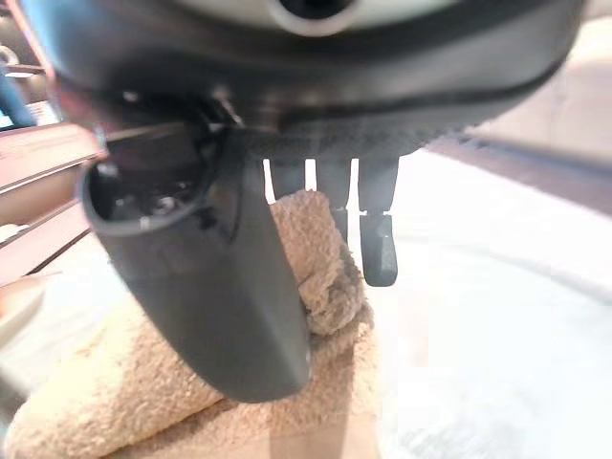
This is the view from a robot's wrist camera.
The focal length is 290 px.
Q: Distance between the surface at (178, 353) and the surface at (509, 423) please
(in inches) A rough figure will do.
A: Roughly 5 in.
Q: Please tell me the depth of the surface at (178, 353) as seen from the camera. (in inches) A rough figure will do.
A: Roughly 3 in.
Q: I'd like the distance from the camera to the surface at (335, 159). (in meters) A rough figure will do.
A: Roughly 0.08 m.
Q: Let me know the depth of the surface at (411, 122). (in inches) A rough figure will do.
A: Roughly 2 in.
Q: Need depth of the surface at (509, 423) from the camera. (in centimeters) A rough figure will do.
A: Roughly 11 cm.
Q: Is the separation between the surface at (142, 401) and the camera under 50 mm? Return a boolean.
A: False
